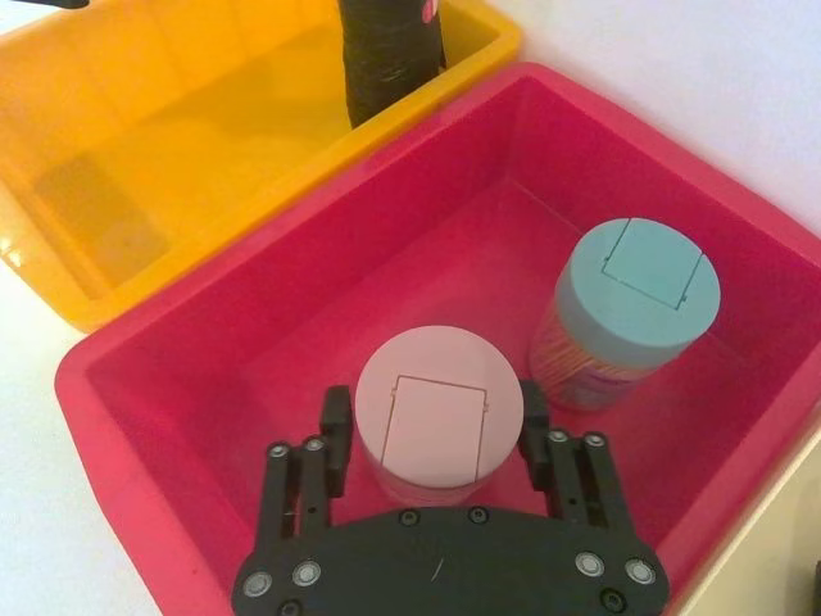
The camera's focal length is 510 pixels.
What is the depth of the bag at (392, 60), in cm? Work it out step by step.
Actual span: about 4.8 cm
Endpoints: (344, 64), (444, 56)
Apparent span = sqrt((444 - 344)^2 + (64 - 56)^2) = 100 px
Depth = focal length * actual span / apparent span = 510 * 4.8 / 100 = 24.5 cm
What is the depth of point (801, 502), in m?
0.21
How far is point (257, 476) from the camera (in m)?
0.21
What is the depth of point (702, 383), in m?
0.23
